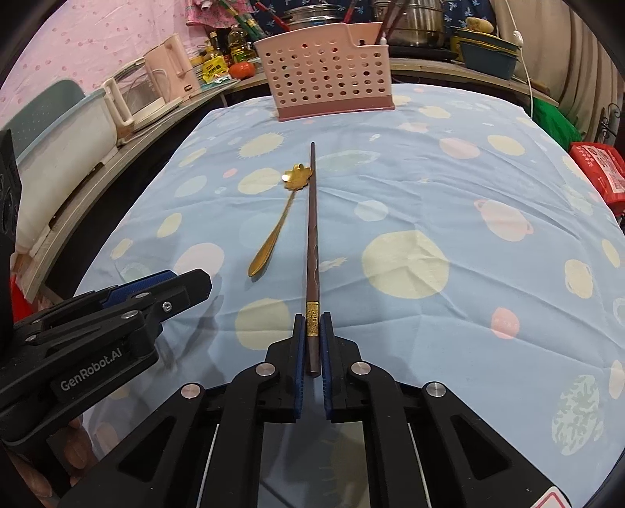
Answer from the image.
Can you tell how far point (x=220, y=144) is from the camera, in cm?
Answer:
roughly 33.6 centimeters
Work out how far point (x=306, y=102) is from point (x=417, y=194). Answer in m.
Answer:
roughly 0.250 meters
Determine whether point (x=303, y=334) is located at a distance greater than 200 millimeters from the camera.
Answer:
no
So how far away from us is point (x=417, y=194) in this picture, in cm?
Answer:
roughly 17.2 centimeters
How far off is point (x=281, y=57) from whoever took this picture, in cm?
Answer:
roughly 25.0 centimeters
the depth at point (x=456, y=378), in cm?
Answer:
roughly 9.3 centimeters
